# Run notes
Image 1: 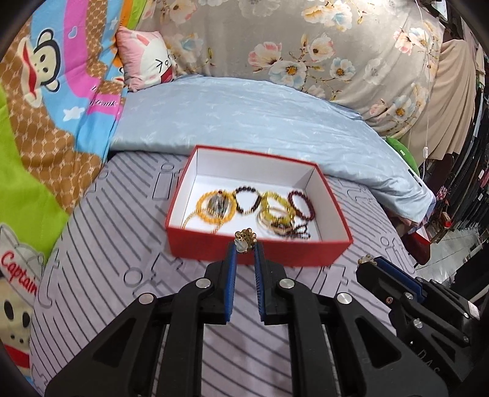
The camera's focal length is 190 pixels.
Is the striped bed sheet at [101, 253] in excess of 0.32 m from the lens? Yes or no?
no
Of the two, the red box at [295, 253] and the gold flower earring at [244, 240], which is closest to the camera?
the gold flower earring
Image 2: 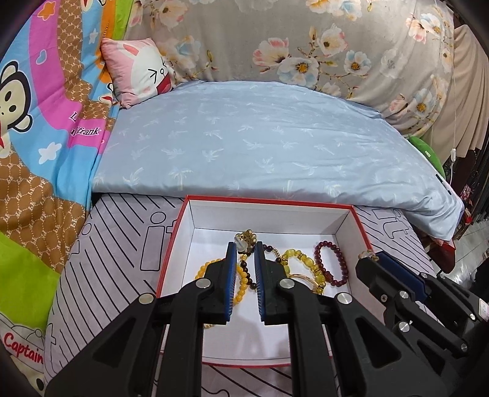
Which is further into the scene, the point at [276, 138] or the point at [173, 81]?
the point at [173, 81]
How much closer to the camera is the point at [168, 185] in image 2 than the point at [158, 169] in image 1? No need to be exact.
0.06 m
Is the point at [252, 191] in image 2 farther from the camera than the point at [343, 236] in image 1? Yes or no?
yes
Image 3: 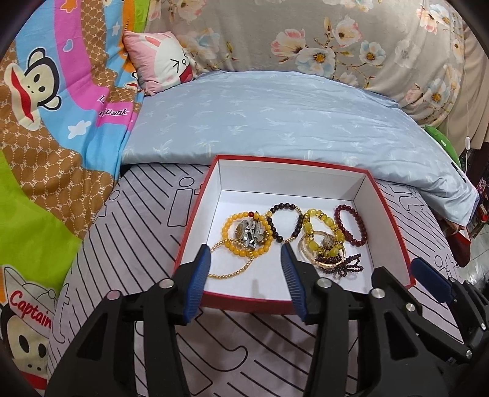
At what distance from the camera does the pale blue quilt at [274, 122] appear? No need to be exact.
0.40 m
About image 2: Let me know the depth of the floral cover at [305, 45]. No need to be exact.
0.67 m
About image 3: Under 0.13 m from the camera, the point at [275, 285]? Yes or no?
no
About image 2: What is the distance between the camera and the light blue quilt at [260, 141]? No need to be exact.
0.41 m
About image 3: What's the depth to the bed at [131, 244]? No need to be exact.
0.22 m
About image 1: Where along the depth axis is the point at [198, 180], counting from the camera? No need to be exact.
0.34 m
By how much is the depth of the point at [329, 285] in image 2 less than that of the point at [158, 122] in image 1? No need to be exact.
0.20 m
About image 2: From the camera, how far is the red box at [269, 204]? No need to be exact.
0.23 m
